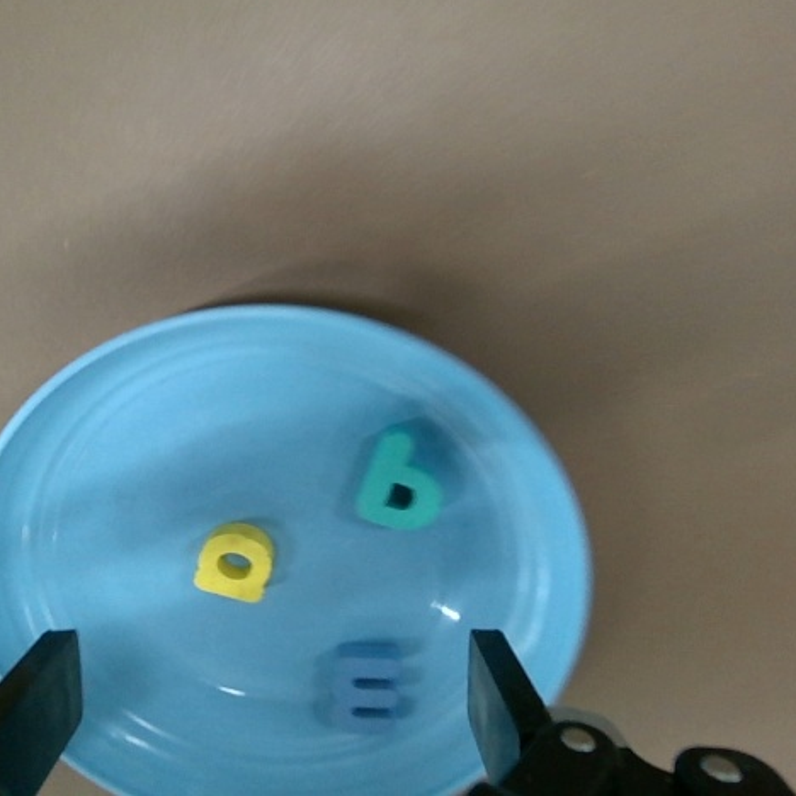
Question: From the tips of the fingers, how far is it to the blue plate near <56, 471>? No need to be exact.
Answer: Around 4 inches.

